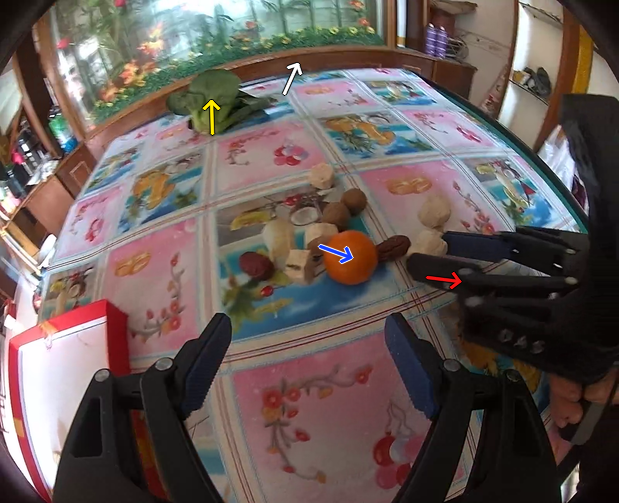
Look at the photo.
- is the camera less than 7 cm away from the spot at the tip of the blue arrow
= No
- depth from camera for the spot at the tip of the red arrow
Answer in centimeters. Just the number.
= 10.0
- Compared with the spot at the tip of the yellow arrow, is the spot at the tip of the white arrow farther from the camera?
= Yes
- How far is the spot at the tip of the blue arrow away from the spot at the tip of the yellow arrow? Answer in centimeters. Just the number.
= 30.3
